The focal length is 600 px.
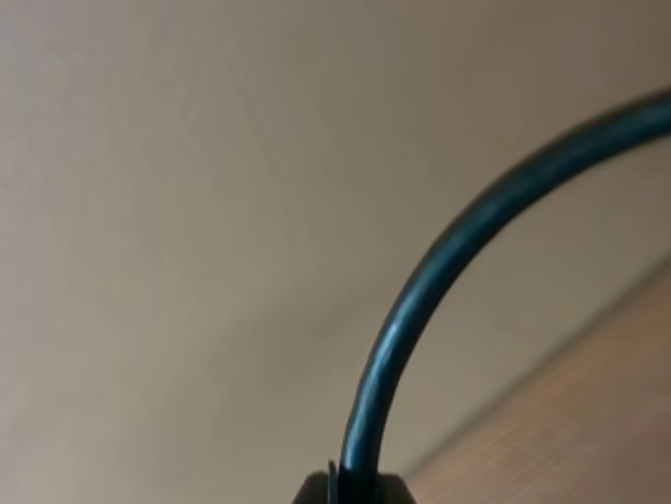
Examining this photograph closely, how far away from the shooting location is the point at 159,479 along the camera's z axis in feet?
1.070

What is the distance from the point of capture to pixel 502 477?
14.66 inches

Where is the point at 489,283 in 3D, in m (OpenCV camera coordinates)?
(0.086, 0.018, 0.331)

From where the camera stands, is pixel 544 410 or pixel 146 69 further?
pixel 544 410

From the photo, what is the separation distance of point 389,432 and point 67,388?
0.648 ft

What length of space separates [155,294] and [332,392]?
0.124 metres

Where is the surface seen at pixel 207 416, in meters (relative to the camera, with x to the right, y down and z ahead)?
(-0.067, 0.086, 0.312)

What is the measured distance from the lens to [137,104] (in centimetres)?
21.3

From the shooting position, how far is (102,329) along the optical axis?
0.259 meters

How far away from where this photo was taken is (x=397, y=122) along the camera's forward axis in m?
0.253

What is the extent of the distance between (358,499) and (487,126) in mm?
217

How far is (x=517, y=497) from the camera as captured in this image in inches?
14.16

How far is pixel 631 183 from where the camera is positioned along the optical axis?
325 mm

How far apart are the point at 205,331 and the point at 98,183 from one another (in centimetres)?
8.8

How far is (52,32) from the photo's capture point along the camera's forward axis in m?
0.192

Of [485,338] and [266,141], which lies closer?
[266,141]

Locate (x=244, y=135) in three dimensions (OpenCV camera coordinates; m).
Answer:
(-0.035, -0.044, 0.233)

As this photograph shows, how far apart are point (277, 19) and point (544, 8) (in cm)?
11.2

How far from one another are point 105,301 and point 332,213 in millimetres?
103

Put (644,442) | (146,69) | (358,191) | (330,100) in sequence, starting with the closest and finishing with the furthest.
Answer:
(146,69)
(330,100)
(358,191)
(644,442)

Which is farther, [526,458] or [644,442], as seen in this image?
[526,458]

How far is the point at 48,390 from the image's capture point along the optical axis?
26.8cm

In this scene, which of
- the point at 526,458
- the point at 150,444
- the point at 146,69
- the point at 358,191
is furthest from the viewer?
the point at 526,458
